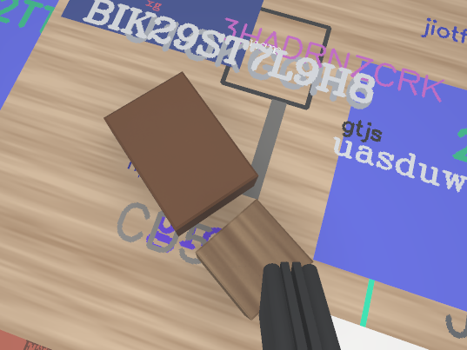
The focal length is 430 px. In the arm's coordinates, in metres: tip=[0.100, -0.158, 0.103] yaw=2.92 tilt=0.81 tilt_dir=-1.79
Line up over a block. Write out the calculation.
Block: pixel (249, 255)
Going straight down, the gripper lands at: (265, 290)
Error right in the image: about -0.006 m
Error up in the image: about 0.012 m
Image right, in the arm's axes = (cos(yaw), sin(yaw)) = (cos(2.92), sin(2.92)) = (-0.976, 0.220)
Image up, in the arm's axes = (-sin(yaw), cos(yaw)) = (-0.220, -0.976)
Move = error right * image right + error up * image up = -0.006 * (-0.976, 0.220) + 0.012 * (-0.220, -0.976) = (0.003, -0.013) m
New position = tip + move = (0.100, -0.158) + (0.003, -0.013) = (0.103, -0.171) m
Distance to move = sqrt(0.003^2 + (-0.013)^2) = 0.013 m
Lined up already (within 0.02 m)? 0.013 < 0.02, so yes
